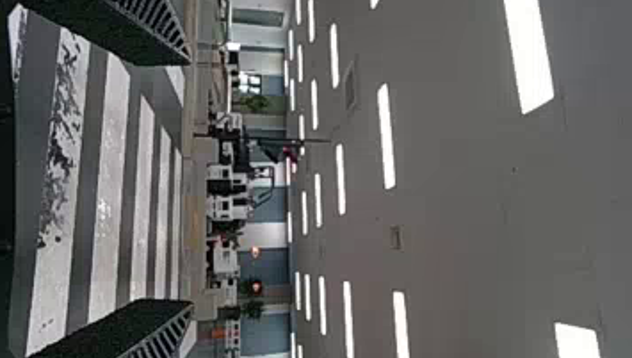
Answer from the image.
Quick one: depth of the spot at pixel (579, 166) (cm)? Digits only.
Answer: 182.3
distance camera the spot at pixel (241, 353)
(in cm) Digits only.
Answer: 1386.4
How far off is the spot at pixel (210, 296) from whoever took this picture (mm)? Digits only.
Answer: 6426
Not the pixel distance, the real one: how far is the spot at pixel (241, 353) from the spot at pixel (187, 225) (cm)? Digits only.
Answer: 901.0
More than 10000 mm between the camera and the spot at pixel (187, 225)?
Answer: No
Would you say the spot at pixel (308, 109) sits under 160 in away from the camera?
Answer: No
